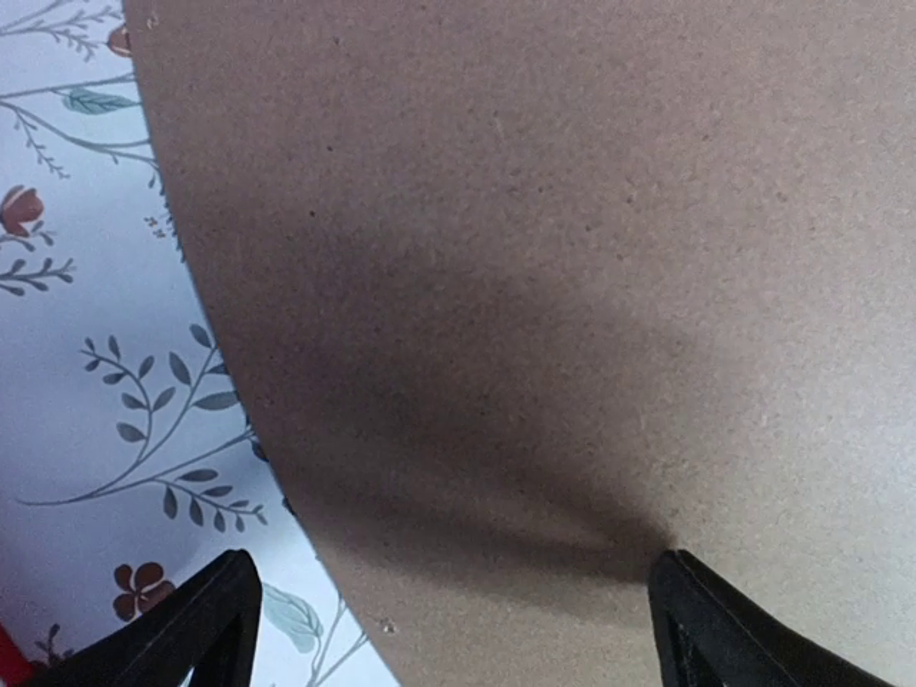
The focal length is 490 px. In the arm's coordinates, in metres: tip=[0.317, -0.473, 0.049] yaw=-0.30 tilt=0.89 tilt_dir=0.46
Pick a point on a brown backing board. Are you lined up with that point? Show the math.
Brown backing board: at (551, 271)
Spot straight below the gripper: (389, 555)
Gap right in the image ~ 0.004 m
Gap up in the image ~ 0.063 m
Image right, in the arm's axes = (cos(yaw), sin(yaw)) = (cos(-0.30), sin(-0.30)) = (0.955, -0.296)
Image up, in the arm's axes = (-sin(yaw), cos(yaw)) = (0.296, 0.955)
Move = gap right * image right + gap up * image up = 0.004 * (0.955, -0.296) + 0.063 * (0.296, 0.955) = (0.022, 0.059) m
Goal = tip + move = (0.317, -0.473) + (0.022, 0.059) = (0.339, -0.414) m
Length of the move = sqrt(0.022**2 + 0.059**2) = 0.063 m
Lined up (within 0.02 m)? 0.063 >= 0.02, so no
